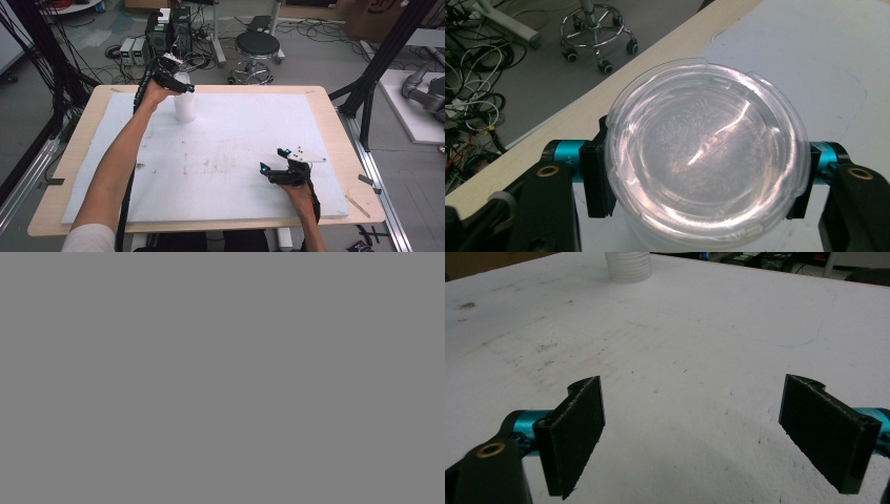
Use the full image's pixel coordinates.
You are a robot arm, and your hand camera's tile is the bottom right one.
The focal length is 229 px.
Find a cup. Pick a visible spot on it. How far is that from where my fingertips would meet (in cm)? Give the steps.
Where the fingertips would meet: pixel (685, 391), depth ≈ 11.2 cm
Cup: pixel (629, 265), depth ≈ 34.3 cm
Forward = object depth - fingertip depth = 34.3 - 11.2 = 23.1 cm
Right of the fingertips ≈ -6.6 cm
Down from the fingertips ≈ -17.6 cm
Distance = sqrt(forward^2 + right^2 + down^2) = sqrt(23.1^2 + (-6.6)^2 + (-17.6)^2) = 29.8 cm
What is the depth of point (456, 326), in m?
0.282
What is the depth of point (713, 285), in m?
0.328
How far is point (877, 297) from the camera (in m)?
0.267
